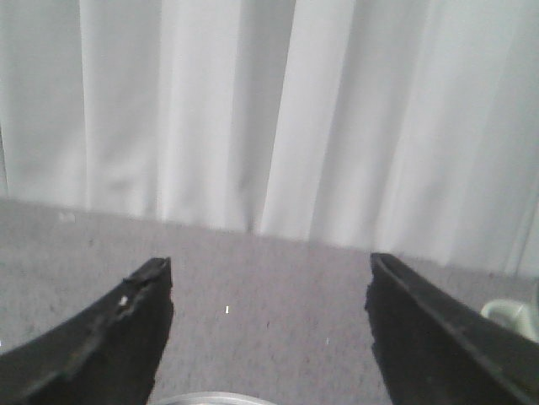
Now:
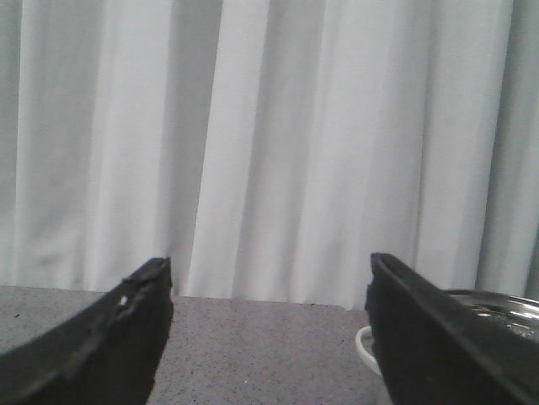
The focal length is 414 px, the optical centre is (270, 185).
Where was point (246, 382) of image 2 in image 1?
[328, 342]
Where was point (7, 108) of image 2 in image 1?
[70, 19]
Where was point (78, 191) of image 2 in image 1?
[148, 116]
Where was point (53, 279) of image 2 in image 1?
[126, 204]
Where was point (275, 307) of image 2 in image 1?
[358, 255]
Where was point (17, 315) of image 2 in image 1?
[91, 244]
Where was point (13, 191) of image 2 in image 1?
[82, 113]
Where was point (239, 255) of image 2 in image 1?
[320, 196]
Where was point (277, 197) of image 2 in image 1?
[369, 132]
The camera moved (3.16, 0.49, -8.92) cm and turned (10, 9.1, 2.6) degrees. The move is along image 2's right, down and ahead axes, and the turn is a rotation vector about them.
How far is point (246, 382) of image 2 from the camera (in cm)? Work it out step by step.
Match in image 1: (328, 342)
Lens distortion: small
With the camera's turn undone = (328, 342) rotated by (-10, -9.1, -2.6) degrees = (273, 428)
Parallax in y = 428 - 382 = 46 px
Pixels from centre = 428 - 185 = 243 px
Depth = (focal length × move down - pixels from centre × move ahead) / parallax = (414 × 0.49 - 243 × (-8.92)) / 46 = (202.86 - (-2167.56)) / 46 = 2370.42 / 46 = 51.5 cm
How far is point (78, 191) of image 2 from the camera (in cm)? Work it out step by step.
Match in image 1: (148, 116)
Lens distortion: small
With the camera's turn undone = (148, 116) rotated by (-10, -9.1, -2.6) degrees = (73, 194)
Parallax in x = 73 - 78 = -5 px, too small to triangulate
Depth by eye ≈ 68.7 cm
